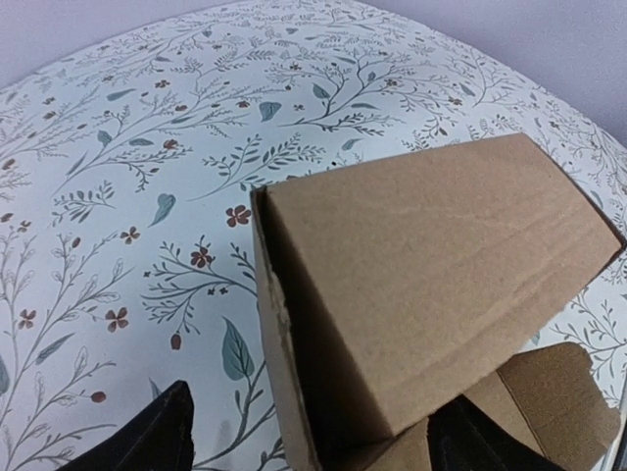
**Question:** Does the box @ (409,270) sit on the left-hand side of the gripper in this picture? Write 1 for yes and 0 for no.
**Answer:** 0

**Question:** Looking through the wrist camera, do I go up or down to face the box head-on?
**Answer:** up

